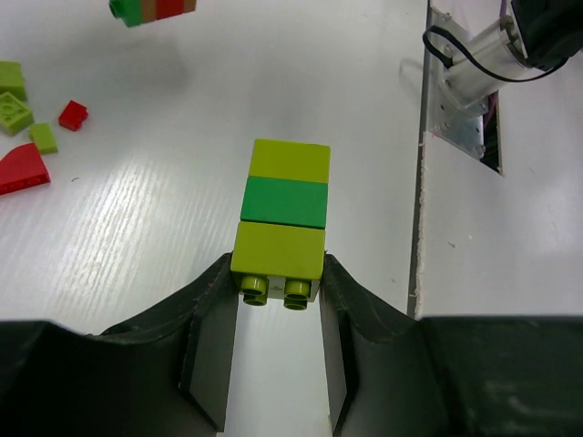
- If the green lego located at (41, 136) were nudged slightly rightward in the image, would it get farther sideways from the green brick located at (271, 200)?
- no
- Suppose someone at the camera is told the green brick located at (271, 200) is leftward of the green lego located at (41, 136). Were they told the truth?
- no
